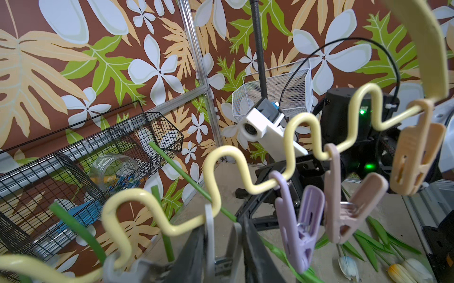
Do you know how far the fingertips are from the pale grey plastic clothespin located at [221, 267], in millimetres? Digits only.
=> 20
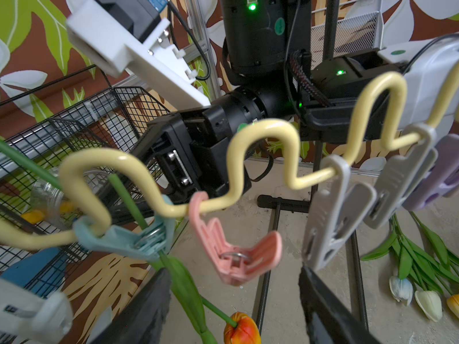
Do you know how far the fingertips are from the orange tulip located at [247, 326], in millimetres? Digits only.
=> 133
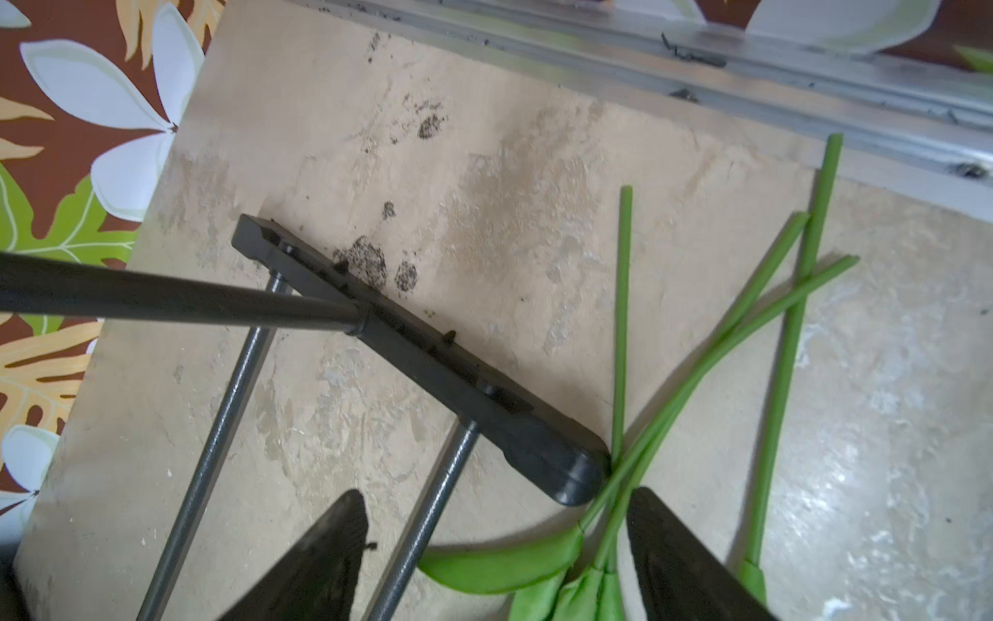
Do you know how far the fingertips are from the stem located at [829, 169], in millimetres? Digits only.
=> 180
